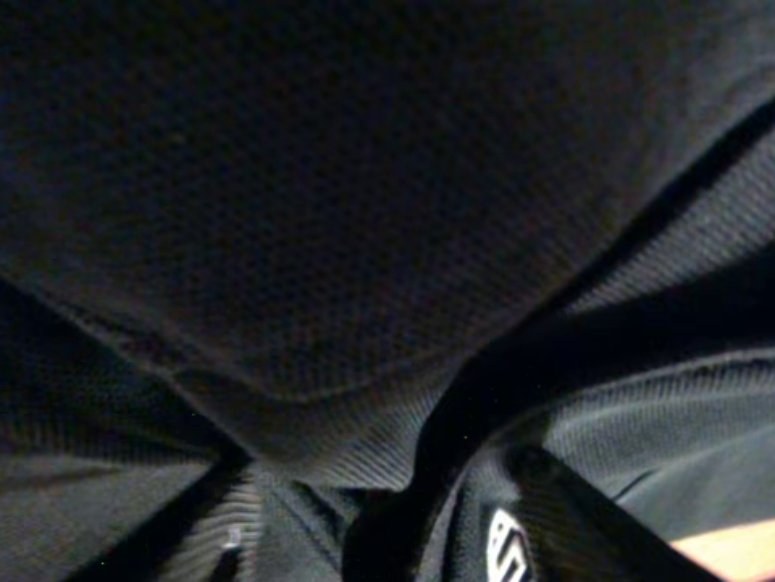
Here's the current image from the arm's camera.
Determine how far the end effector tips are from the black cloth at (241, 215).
55 mm

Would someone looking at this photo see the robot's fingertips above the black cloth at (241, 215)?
no

